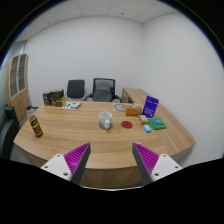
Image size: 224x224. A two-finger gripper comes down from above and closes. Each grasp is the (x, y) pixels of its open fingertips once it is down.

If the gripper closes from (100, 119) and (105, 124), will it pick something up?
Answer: No

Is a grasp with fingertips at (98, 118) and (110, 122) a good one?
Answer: Yes

